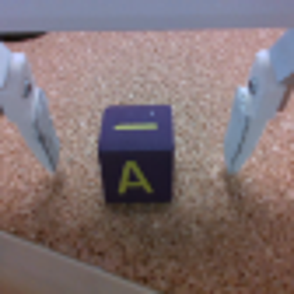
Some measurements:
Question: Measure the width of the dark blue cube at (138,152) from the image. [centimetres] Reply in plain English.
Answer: The dark blue cube at (138,152) is approximately 3 cm in width.

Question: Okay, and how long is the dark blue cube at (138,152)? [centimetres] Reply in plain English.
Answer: The physical length of the dark blue cube at (138,152) comes to roughly 5 cm.

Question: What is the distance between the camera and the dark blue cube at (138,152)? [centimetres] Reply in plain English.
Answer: The dark blue cube at (138,152) sits 16 cm from the camera.

